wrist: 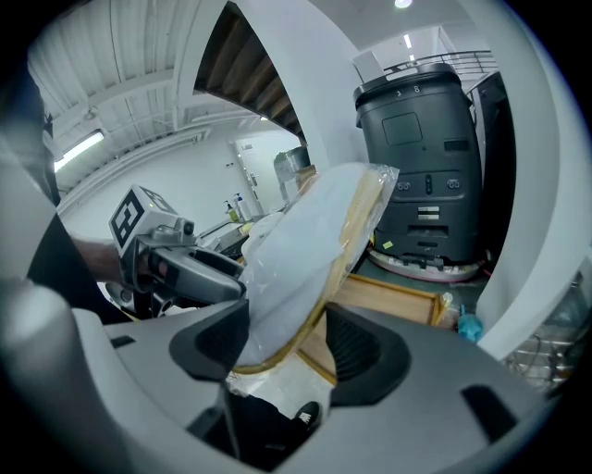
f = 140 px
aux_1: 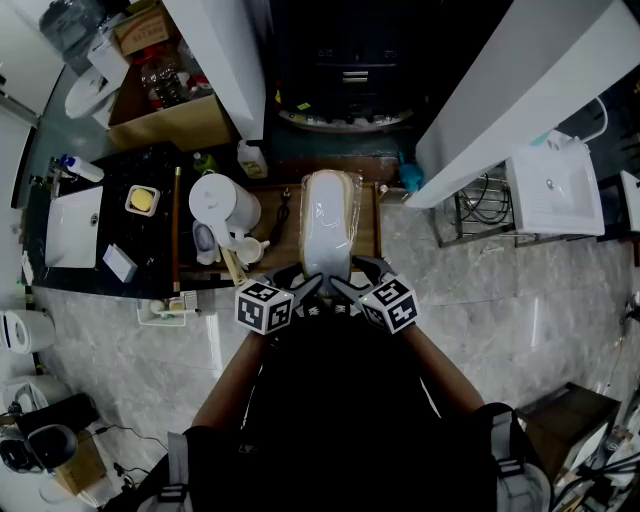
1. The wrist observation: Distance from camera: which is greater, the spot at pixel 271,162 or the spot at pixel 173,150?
The spot at pixel 271,162
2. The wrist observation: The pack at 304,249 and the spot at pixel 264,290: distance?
~4.2 cm
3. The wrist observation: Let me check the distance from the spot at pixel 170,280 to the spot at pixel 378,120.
~78.5 cm
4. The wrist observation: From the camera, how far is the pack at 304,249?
~9.7 cm
